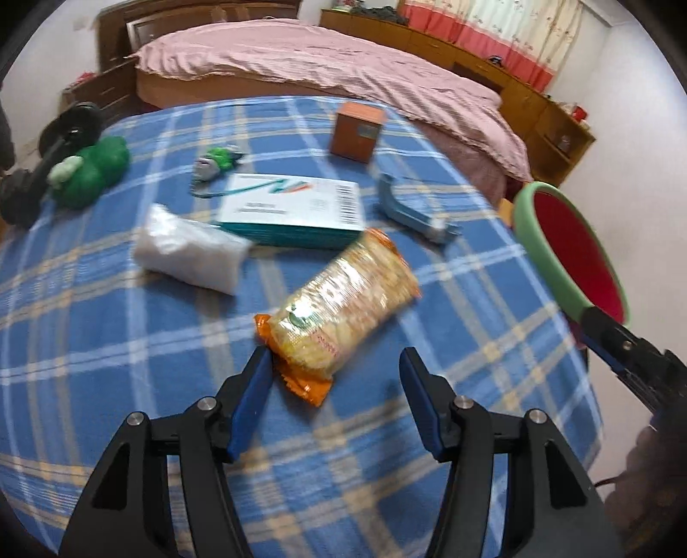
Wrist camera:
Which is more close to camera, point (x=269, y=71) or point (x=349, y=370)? point (x=349, y=370)
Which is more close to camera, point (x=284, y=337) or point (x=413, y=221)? point (x=284, y=337)
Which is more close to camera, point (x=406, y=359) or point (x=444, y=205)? point (x=406, y=359)
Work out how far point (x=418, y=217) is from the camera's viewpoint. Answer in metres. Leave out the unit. 0.19
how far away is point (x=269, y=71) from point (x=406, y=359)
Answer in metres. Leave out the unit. 0.97
